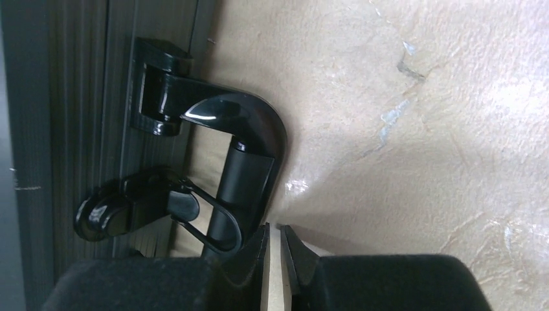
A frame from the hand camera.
<question>How much is the distance from the spot at (236, 216) to the spot at (447, 109)?
A) 5.5 cm
B) 20.0 cm
C) 2.9 cm
D) 10.5 cm</question>
<answer>D</answer>
<question>camera to the spot at (236, 216) distance pls
A) 22.6 cm
B) 36.1 cm
C) 8.9 cm
D) 14.2 cm</question>
<answer>D</answer>
<question>Depth comparison between the spot at (415, 229) and the spot at (96, 13): which is farther?
A) the spot at (96, 13)
B) the spot at (415, 229)</question>
<answer>B</answer>
